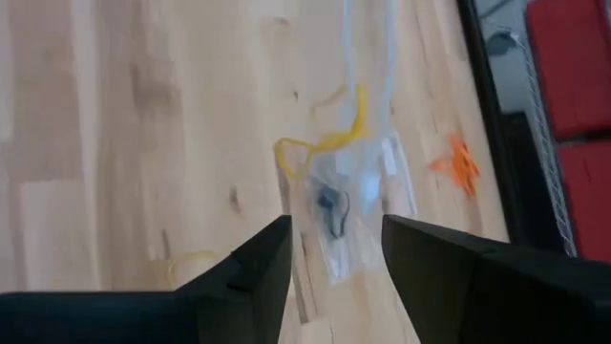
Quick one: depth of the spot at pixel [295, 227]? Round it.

34 centimeters

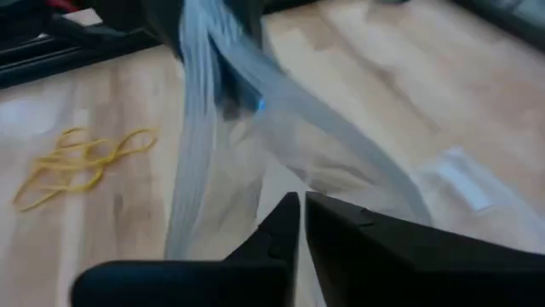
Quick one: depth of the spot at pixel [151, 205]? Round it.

25 centimeters

